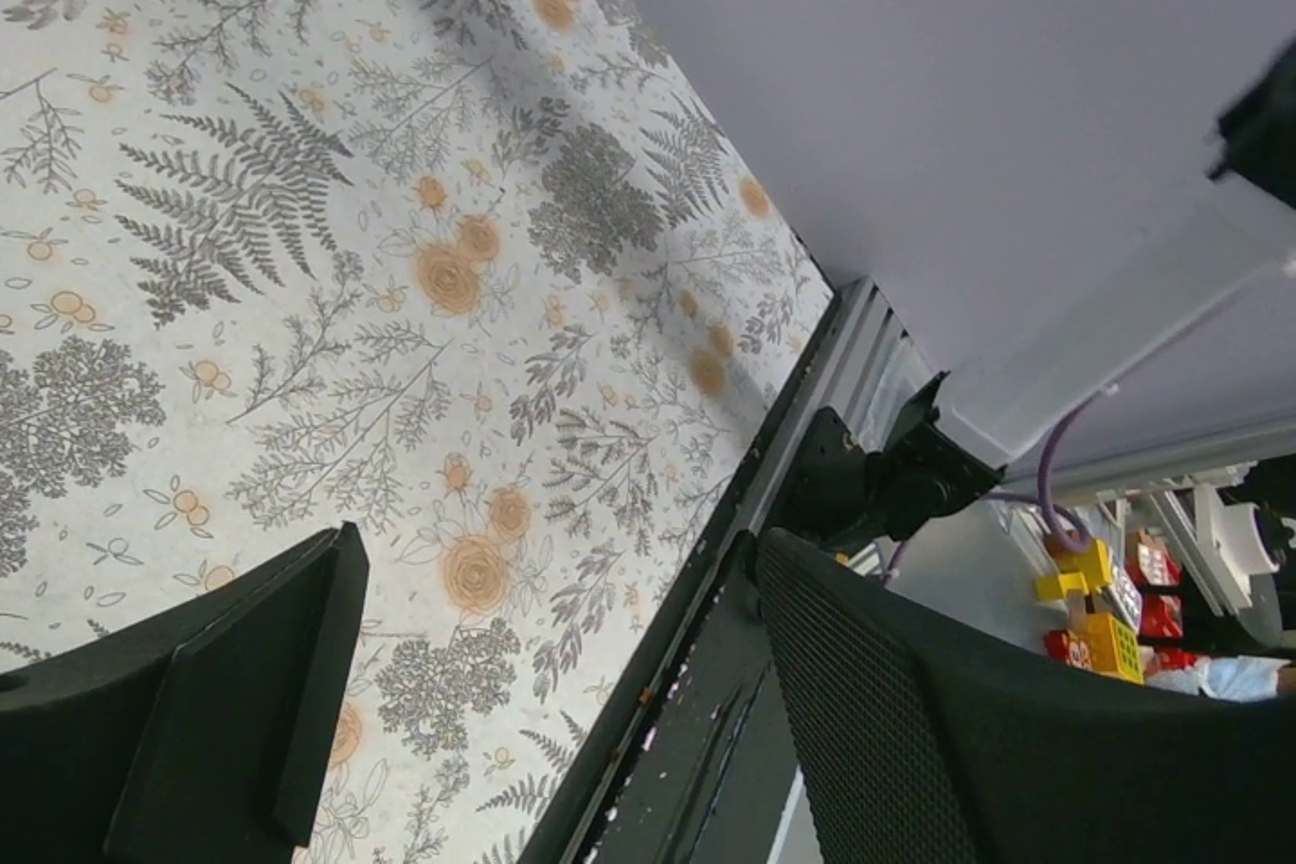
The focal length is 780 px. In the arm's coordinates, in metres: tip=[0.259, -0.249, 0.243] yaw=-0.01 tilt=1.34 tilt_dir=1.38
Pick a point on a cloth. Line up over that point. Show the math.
Cloth: at (274, 269)
Going straight down, the gripper lands at: (218, 660)
Gap right in the image ≈ -0.007 m (measured parallel to the ground, though from here the point appears right of the landing spot)
Gap up in the image ≈ 0.188 m
Image right, in the arm's axes = (cos(yaw), sin(yaw)) = (cos(-0.01), sin(-0.01)) = (1.000, -0.010)
Image up, in the arm's axes = (-sin(yaw), cos(yaw)) = (0.010, 1.000)
Move = gap right × image right + gap up × image up = -0.007 × (1.000, -0.010) + 0.188 × (0.010, 1.000) = (-0.005, 0.188) m
New position = tip + move = (0.259, -0.249) + (-0.005, 0.188) = (0.254, -0.061) m
Length of the move = √((-0.005)² + 0.188²) = 0.188 m
Already lined up (within 0.02 m)? 0.188 ≥ 0.02, so no
